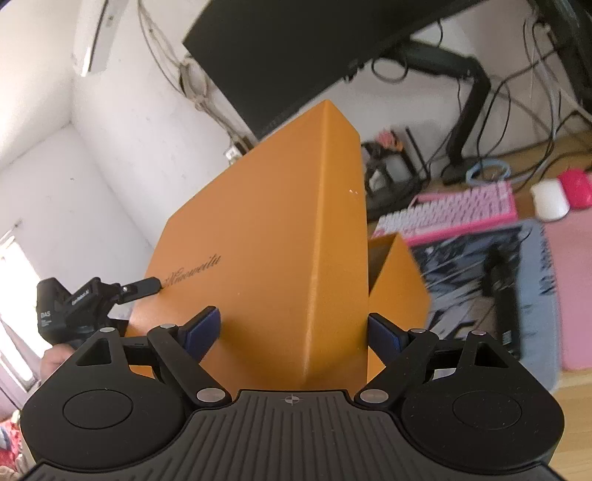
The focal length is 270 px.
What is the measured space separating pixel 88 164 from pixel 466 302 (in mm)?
3013

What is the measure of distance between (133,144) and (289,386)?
6.021 ft

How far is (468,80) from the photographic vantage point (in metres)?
0.431

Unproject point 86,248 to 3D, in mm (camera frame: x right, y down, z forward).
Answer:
(-1894, 22, 2043)

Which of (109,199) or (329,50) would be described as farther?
(109,199)

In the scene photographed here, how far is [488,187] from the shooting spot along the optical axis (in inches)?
15.63

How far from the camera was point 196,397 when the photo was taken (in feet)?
0.180

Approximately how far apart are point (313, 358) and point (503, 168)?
0.602 m

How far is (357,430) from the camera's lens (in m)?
0.046

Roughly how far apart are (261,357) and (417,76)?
0.687m

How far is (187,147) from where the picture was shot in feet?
3.890

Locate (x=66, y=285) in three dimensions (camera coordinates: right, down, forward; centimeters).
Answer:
(-201.4, 34.5, 185.6)

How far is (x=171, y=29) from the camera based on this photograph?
30.45 inches

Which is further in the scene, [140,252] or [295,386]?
[140,252]

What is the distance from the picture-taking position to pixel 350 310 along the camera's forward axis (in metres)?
0.116

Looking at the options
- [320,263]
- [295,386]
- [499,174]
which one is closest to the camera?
[295,386]

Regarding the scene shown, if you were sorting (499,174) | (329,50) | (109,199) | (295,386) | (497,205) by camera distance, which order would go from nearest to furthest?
1. (295,386)
2. (497,205)
3. (329,50)
4. (499,174)
5. (109,199)

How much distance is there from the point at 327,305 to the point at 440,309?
268mm

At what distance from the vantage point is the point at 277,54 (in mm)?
441

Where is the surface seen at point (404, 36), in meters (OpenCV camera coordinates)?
(0.175, -0.328, 0.314)

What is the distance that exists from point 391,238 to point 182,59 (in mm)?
1065

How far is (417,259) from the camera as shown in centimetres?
42.7
